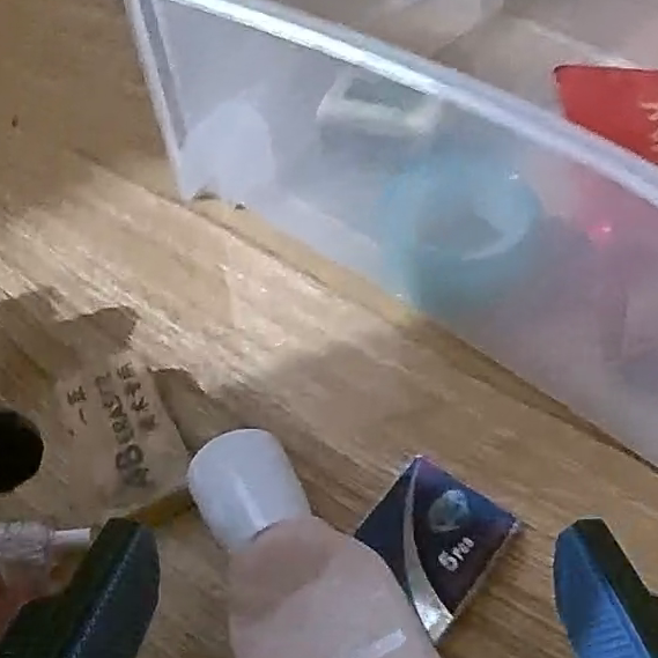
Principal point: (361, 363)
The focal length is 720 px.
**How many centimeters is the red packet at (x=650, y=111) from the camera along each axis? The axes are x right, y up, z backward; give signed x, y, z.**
9.8, 7.9, -20.9

